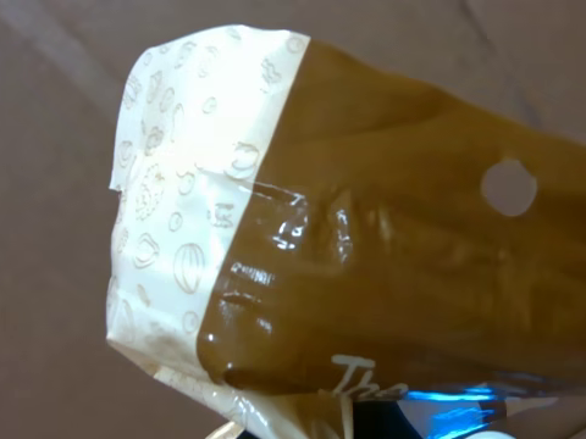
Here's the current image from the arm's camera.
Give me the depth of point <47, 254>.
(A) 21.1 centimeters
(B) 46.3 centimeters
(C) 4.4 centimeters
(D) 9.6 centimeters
(A) 21.1 centimeters
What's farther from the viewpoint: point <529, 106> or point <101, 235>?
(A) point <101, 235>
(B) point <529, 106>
(A) point <101, 235>
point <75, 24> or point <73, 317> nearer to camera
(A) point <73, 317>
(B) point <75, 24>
(B) point <75, 24>
